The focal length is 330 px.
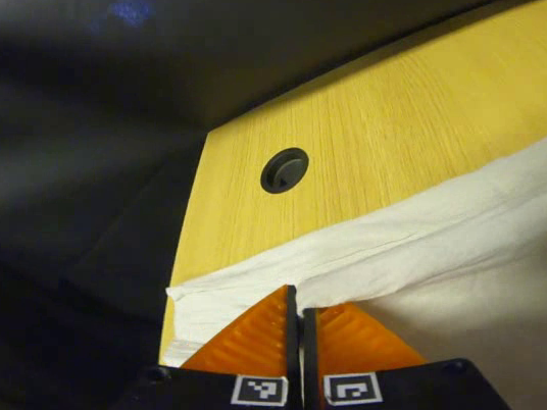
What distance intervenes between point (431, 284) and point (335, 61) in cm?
27.0

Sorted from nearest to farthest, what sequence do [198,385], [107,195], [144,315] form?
1. [198,385]
2. [107,195]
3. [144,315]

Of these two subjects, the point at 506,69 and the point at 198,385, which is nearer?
the point at 198,385

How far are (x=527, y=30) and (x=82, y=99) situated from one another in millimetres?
483

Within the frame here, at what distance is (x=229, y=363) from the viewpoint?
95 millimetres

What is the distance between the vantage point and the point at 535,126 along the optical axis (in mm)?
168

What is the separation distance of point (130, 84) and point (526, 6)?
0.44m

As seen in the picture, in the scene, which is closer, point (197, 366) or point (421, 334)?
point (197, 366)

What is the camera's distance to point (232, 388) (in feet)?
0.25

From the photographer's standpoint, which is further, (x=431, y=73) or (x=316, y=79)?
(x=316, y=79)

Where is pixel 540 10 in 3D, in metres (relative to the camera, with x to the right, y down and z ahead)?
(0.264, -0.202, 0.183)

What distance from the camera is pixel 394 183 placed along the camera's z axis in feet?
0.74

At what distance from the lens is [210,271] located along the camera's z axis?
292mm

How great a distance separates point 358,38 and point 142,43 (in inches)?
8.65

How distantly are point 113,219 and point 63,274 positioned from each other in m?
0.18

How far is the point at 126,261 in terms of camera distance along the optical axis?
50.7 centimetres

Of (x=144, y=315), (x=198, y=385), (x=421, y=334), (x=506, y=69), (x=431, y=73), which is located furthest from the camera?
(x=144, y=315)

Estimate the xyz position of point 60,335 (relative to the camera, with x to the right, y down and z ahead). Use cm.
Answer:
(-37.5, 28.2, 44.6)

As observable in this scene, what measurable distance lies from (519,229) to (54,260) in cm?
59.7

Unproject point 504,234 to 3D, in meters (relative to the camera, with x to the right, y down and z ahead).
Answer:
(0.116, 0.023, 0.137)

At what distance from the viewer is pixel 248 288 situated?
0.770 ft

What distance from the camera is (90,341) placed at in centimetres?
48.9

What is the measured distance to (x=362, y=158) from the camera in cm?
25.4
